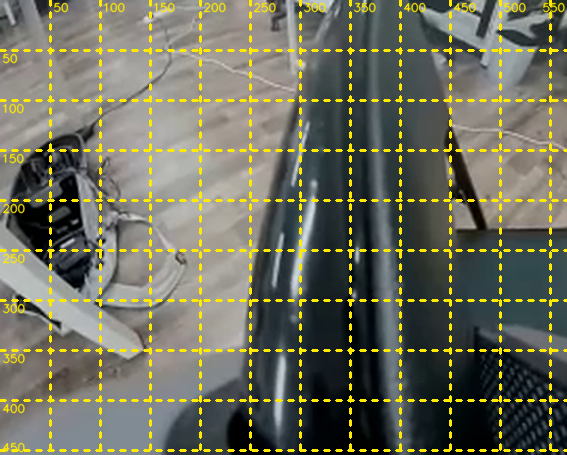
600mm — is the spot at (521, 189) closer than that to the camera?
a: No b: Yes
a
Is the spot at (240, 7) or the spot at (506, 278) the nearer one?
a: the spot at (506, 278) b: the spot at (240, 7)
a
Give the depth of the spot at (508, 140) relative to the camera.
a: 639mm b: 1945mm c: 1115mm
c
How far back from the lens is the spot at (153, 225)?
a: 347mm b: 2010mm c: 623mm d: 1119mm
d
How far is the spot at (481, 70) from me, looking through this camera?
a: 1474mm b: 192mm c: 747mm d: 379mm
a
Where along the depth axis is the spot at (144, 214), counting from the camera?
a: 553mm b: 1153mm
b
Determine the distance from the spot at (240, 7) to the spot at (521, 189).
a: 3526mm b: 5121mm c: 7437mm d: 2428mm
d
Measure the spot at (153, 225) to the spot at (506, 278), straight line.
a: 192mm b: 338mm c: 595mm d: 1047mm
d
